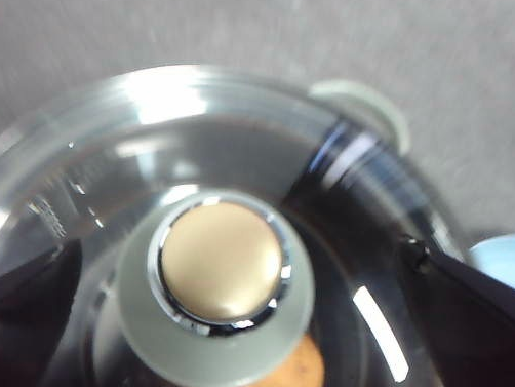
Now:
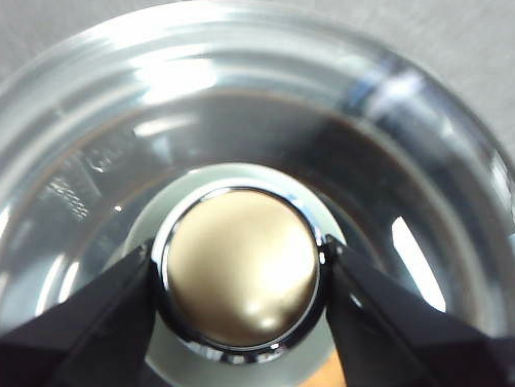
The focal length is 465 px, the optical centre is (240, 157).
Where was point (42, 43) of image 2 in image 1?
[17, 69]
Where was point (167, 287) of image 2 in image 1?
moved
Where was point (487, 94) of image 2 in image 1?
[437, 123]
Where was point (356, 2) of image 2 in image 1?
[317, 39]
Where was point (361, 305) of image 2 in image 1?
on the gripper
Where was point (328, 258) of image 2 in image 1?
on the gripper
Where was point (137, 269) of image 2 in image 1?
on the gripper
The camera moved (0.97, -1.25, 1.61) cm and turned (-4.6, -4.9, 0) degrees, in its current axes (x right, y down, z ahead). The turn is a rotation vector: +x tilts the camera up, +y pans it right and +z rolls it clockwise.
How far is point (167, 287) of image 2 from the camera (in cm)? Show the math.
In image 1: it moved, so can't triangulate
Depth by eye: about 10.7 cm
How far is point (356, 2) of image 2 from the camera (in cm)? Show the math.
In image 1: (317, 39)
Lens distortion: small
Corrected for the turn = (317, 39) rotated by (4.6, 4.9, 0) degrees = (361, -4)
Parallax in y = -4 - 2 = -6 px, too small to triangulate
Depth by eye: about 43.1 cm
